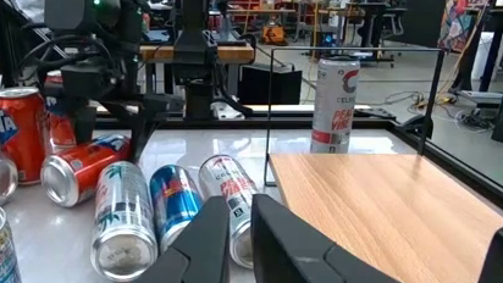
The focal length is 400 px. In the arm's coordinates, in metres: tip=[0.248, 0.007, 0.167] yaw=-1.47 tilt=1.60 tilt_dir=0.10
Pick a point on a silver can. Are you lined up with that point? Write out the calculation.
Silver can: at (125, 251)
Where the gripper would land if lowered straight down: below the image
Error right in the image ≈ -0.070 m
Error up in the image ≈ 0.193 m
Image right, in the arm's axes = (cos(yaw), sin(yaw)) = (cos(-1.47), sin(-1.47)) = (0.101, -0.995)
Image up, in the arm's axes = (-sin(yaw), cos(yaw)) = (0.995, 0.101)
Move = error right × image right + error up × image up = -0.070 × (0.101, -0.995) + 0.193 × (0.995, 0.101) = (0.185, 0.089) m
Target = tip + move = (0.248, 0.007) + (0.185, 0.089) = (0.433, 0.096) m
Distance to move = √(0.185² + 0.089²) = 0.205 m
Lined up (within 0.02 m)? 0.205 ≥ 0.02, so no
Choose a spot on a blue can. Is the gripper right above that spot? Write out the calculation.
Blue can: at (177, 200)
Where the gripper would land if lowered straight down: below the image
Error right in the image ≈ -0.028 m
Error up in the image ≈ 0.254 m
Image right, in the arm's axes = (cos(yaw), sin(yaw)) = (cos(-1.47), sin(-1.47)) = (0.101, -0.995)
Image up, in the arm's axes = (-sin(yaw), cos(yaw)) = (0.995, 0.101)
Move = error right × image right + error up × image up = -0.028 × (0.101, -0.995) + 0.254 × (0.995, 0.101) = (0.250, 0.054) m
Target = tip + move = (0.248, 0.007) + (0.250, 0.054) = (0.498, 0.061) m
Distance to move = √(0.250² + 0.054²) = 0.256 m
Lined up (within 0.02 m)? 0.256 ≥ 0.02, so no
